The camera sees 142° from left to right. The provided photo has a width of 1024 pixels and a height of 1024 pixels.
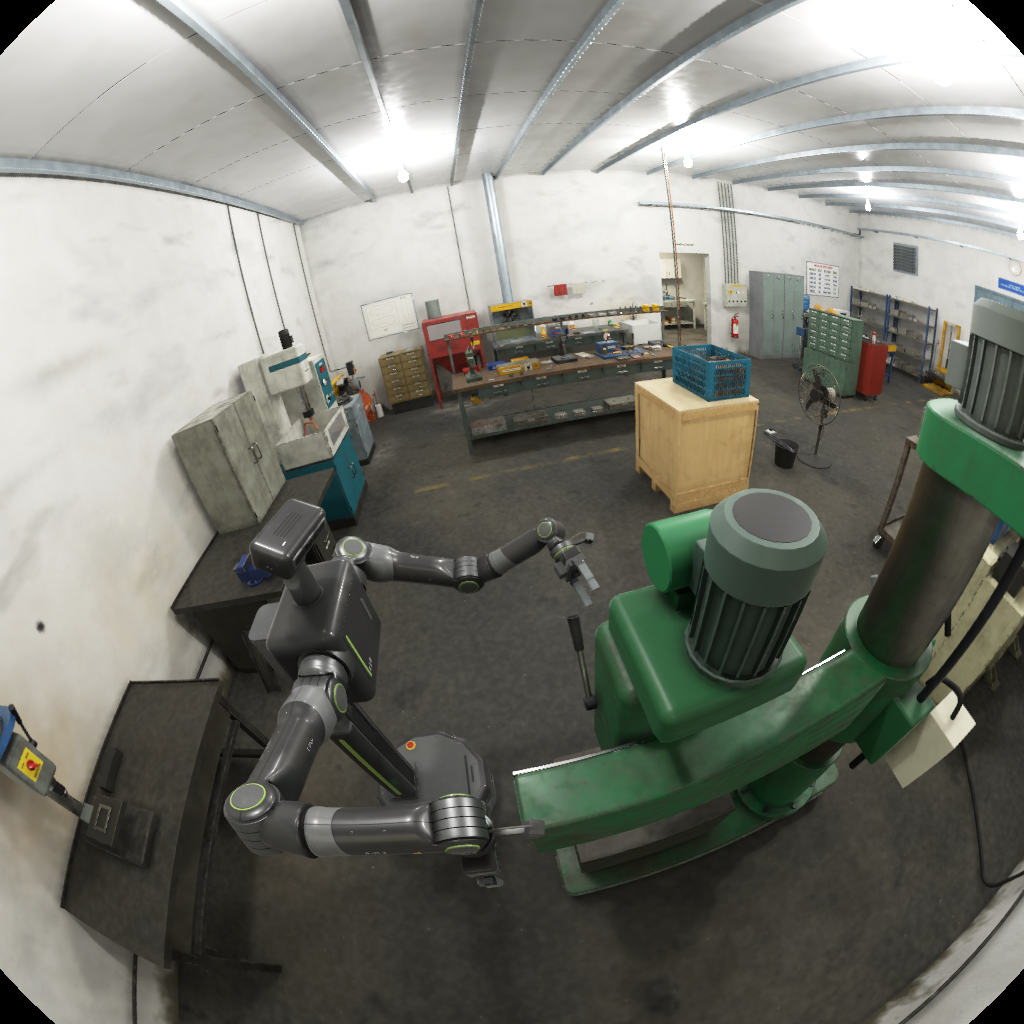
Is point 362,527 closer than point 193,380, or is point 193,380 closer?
point 193,380

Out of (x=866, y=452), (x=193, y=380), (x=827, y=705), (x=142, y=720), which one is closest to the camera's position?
(x=827, y=705)

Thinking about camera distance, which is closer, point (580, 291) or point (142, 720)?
point (142, 720)

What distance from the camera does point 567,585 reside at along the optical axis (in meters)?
2.79

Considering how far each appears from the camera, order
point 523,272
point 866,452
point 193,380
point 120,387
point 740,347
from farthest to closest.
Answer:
point 740,347 → point 523,272 → point 866,452 → point 193,380 → point 120,387

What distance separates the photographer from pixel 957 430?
0.41m

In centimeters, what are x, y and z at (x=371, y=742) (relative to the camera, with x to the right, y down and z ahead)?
(-48.4, 79.4, 121.7)

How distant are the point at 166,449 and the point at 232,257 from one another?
2.44 meters

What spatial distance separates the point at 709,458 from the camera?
305.5 cm

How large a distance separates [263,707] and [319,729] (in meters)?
2.19

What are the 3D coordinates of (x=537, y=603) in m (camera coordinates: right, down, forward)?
(0.169, 0.605, 2.689)

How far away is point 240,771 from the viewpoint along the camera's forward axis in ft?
5.75

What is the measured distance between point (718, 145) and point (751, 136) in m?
0.70

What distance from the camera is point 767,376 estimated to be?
5.99 m

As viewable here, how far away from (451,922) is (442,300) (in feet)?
23.66

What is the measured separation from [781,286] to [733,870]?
8936mm

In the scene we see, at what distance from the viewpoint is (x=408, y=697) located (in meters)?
2.19

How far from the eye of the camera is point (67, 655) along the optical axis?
1.03m

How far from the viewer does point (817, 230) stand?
5.81m

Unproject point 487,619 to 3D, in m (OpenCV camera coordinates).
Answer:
(-0.160, 0.701, 2.633)

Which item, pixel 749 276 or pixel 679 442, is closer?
pixel 679 442

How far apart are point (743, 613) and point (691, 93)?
4.27 metres

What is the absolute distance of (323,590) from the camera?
35.14 inches
